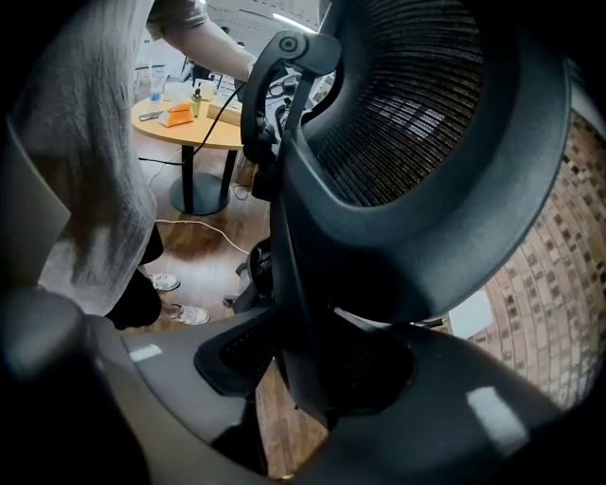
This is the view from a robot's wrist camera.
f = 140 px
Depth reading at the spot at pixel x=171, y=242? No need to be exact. The depth is 805 mm.
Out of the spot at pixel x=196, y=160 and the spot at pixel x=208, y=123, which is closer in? The spot at pixel x=208, y=123 is nearer the lens.
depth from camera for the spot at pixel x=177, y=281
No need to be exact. Approximately 724 mm.
